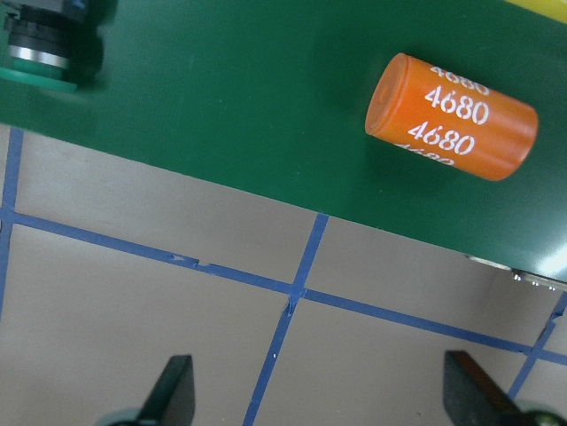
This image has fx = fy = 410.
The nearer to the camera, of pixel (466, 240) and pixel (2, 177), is pixel (466, 240).
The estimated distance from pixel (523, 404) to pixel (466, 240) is 0.247m.
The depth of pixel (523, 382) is 0.402m.
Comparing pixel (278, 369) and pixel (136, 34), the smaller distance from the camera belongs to pixel (136, 34).
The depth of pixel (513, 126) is 0.215m.
